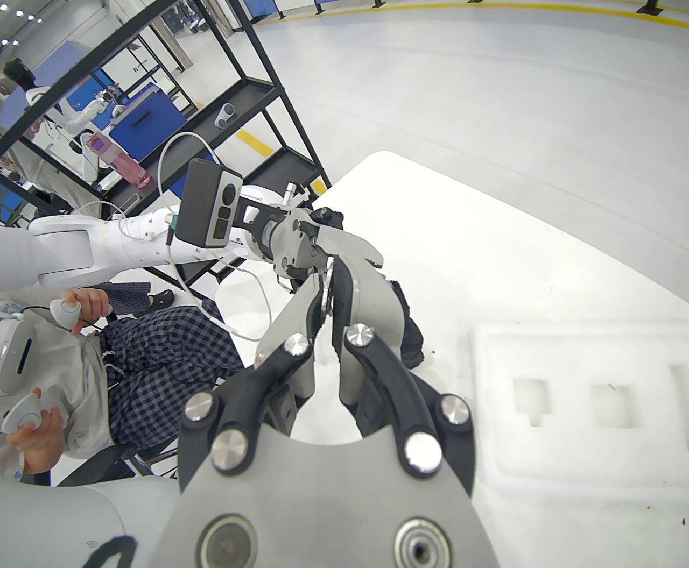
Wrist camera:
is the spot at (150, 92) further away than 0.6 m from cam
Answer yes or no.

Yes.

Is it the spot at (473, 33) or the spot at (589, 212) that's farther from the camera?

spot at (473, 33)

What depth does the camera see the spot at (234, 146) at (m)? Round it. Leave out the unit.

2.6

